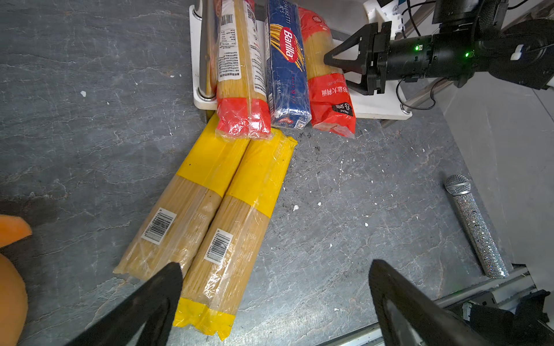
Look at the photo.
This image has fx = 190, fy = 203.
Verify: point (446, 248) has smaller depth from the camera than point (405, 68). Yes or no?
No
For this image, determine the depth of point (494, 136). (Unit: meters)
Close to 0.60 m.
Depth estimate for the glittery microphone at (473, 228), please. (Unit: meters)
I'd estimate 0.48 m.
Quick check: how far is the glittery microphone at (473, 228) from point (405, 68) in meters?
My estimate is 0.44 m.
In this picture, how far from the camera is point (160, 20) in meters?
Maybe 0.39 m.
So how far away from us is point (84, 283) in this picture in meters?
Depth: 0.23 m.
